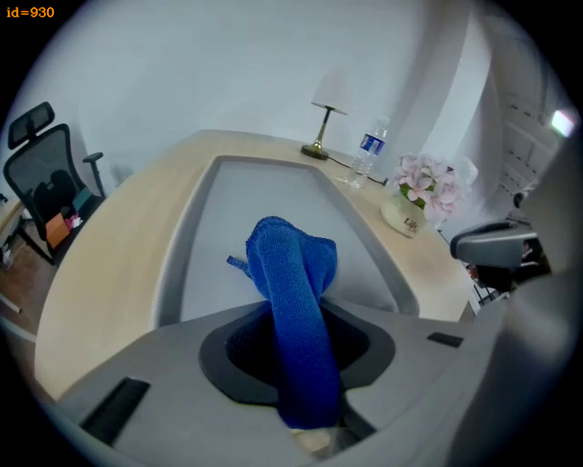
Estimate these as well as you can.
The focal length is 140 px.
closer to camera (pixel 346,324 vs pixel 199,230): Pixel 346,324
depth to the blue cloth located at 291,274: 8.4 cm
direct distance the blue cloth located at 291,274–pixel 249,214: 13.0 cm
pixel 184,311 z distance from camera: 9.0 cm
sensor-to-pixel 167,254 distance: 10.5 cm
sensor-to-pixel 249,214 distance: 18.7 cm
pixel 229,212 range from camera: 18.0 cm
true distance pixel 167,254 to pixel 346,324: 16.0 cm
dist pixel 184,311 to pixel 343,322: 12.4 cm
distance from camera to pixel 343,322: 6.7 cm
